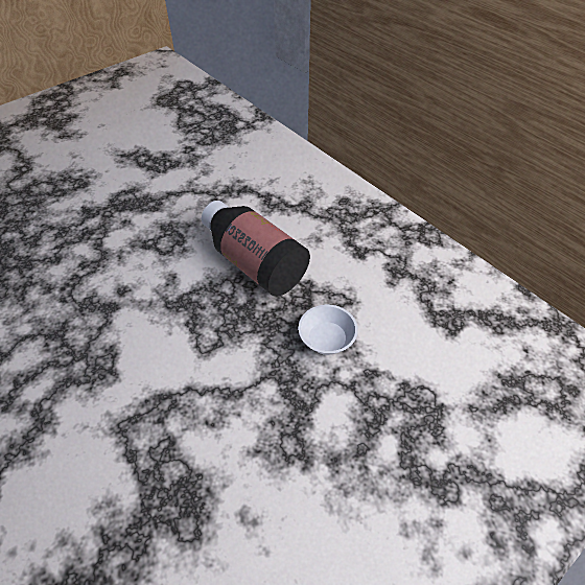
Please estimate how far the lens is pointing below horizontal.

51°.

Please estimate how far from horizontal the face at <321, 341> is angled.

0°.

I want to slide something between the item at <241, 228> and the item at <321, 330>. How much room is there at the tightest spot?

1.5 inches.

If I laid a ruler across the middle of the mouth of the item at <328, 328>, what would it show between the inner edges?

1.9 inches.

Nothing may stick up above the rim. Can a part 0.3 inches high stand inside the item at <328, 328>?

Yes.

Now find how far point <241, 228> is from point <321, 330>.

4.7 inches.

